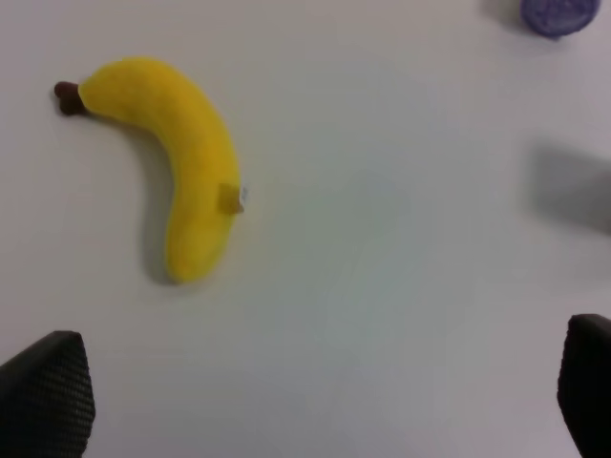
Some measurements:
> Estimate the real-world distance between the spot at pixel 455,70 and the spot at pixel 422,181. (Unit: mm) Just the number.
97
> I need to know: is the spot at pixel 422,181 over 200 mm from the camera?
Yes.
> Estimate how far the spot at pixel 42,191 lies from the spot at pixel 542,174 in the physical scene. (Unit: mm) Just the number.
321
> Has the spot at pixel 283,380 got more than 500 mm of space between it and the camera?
No.
